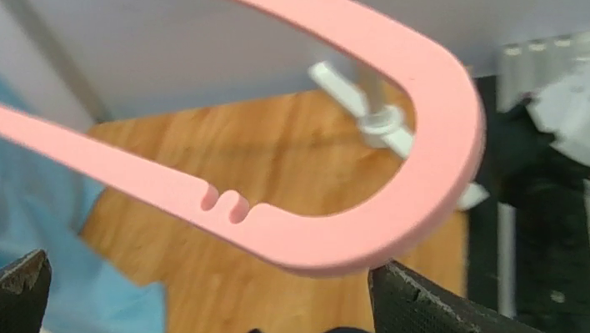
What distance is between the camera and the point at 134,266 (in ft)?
2.47

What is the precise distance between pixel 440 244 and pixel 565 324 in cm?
14.5

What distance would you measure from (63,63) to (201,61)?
0.914 ft

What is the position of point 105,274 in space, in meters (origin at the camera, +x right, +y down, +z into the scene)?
(-0.269, 0.152, 0.731)

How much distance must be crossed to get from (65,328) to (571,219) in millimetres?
529

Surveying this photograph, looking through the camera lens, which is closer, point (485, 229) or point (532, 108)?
point (532, 108)

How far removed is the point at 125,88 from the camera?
3.313ft

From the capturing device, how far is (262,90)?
0.95 metres

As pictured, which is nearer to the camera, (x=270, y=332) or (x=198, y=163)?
(x=270, y=332)

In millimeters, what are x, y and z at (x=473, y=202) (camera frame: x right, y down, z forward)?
(195, 41, 637)

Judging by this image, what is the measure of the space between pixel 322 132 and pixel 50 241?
1.360 ft

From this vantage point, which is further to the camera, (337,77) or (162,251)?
(337,77)

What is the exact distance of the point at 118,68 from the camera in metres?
0.97

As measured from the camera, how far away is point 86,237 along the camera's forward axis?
83.0 centimetres

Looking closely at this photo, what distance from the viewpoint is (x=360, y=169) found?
740 mm

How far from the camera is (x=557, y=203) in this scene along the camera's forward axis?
0.52 metres

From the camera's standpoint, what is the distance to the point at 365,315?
0.59 meters
